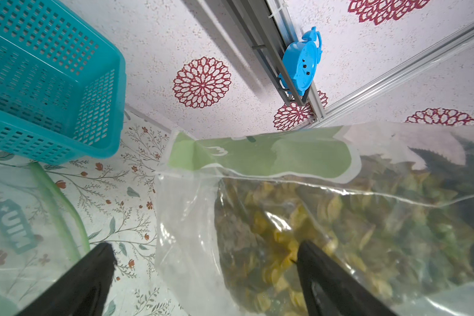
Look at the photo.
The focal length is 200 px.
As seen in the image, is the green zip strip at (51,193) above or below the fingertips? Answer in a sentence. The green zip strip at (51,193) appears above the fingertips in the image.
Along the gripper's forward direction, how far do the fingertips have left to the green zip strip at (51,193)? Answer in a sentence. The forward offset of the green zip strip at (51,193) from the gripper's fingertips along the gripper's pointing direction is 16 cm.
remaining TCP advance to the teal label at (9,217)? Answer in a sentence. In the pointing direction, the distance still to close between the jaws and the teal label at (9,217) is 11 cm.
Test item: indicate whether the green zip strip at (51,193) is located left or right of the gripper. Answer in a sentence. Relative to my fingers, the green zip strip at (51,193) is on my left.
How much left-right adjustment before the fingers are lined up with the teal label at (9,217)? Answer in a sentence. To line the gripper up with the teal label at (9,217), it needs to move 24 cm to the left.
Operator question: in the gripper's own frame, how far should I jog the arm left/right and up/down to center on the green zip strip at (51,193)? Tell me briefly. It's 23 cm to the left and 11 cm down.
